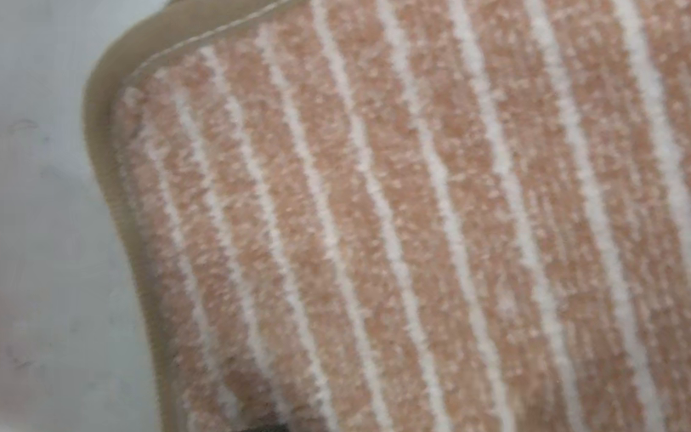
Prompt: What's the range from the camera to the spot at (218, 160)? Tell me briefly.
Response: The camera is 5 inches from the spot at (218, 160).

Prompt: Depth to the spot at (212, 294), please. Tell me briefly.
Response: Roughly 6 inches from the viewpoint.

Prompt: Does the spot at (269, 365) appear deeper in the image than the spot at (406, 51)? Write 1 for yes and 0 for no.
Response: 1

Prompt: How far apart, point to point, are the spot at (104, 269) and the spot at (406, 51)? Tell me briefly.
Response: I'd say 4 inches.

